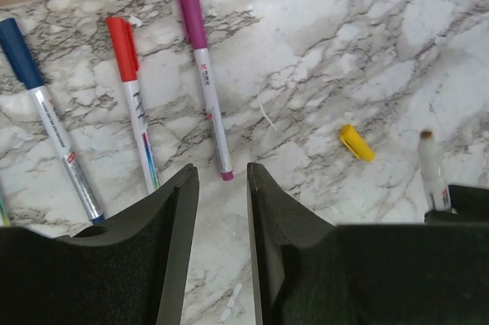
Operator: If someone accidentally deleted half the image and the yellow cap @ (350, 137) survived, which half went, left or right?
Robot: left
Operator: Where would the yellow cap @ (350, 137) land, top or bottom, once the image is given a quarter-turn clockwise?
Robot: bottom
